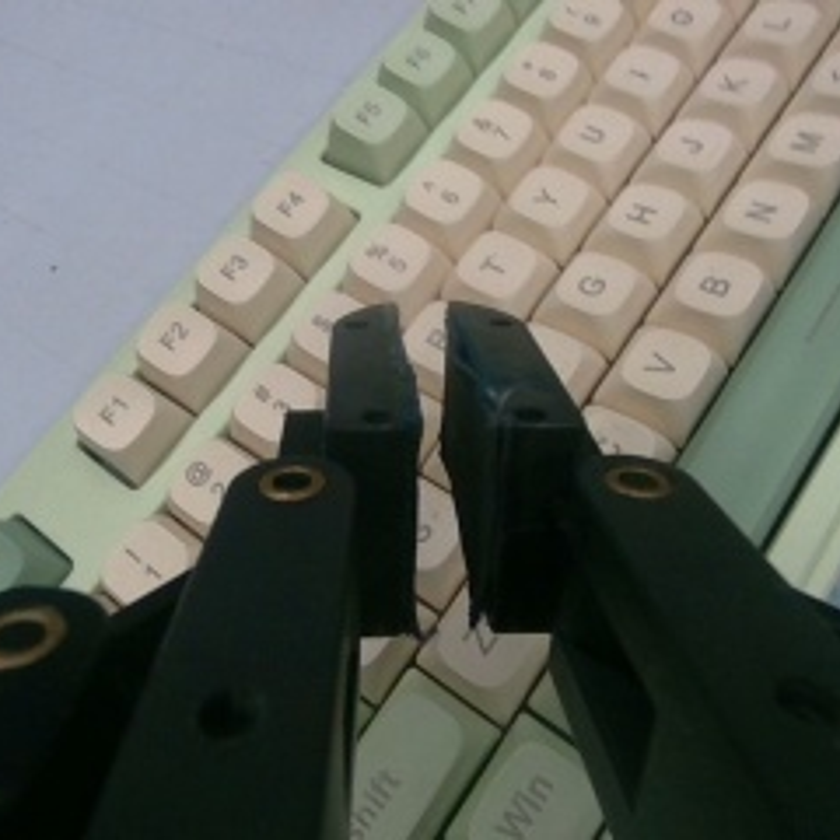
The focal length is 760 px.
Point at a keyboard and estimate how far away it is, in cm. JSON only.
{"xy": [722, 183], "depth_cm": 15.0}
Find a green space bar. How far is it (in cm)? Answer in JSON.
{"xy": [764, 428], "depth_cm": 12.4}
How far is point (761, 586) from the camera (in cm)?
6.4
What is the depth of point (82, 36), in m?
0.291
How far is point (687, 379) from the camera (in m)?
0.130
